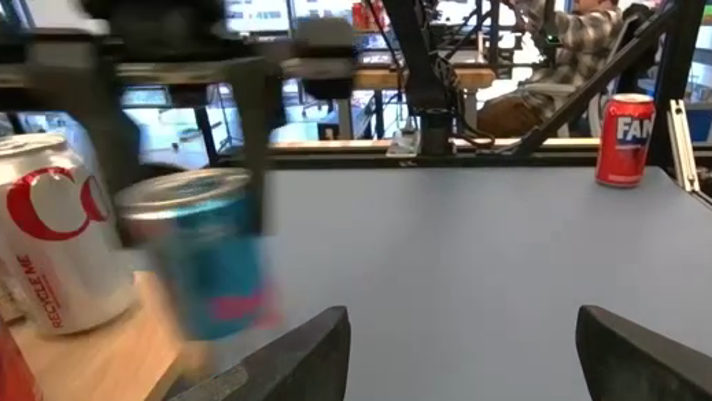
The width across the red can near 627,125 works out to 6.6 centimeters.
At its longest, the red can near 627,125 measures roughly 12.9 centimeters.
The Euclidean distance from the blue can near 185,210 to the red can near 627,125 measures 60.0 centimeters.
